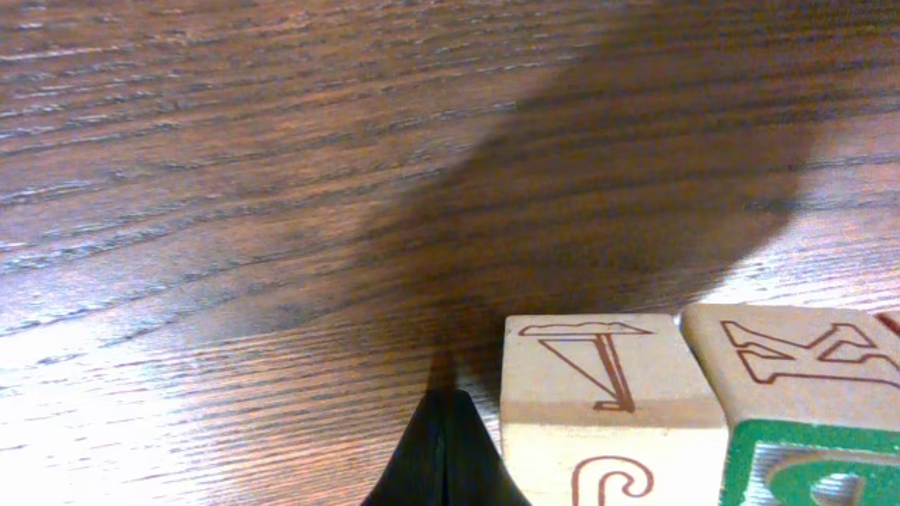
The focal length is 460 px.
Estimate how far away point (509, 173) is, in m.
0.082
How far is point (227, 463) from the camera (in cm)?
9.0
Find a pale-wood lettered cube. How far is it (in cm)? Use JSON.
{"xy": [613, 429], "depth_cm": 6.3}
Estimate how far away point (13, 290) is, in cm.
7.1
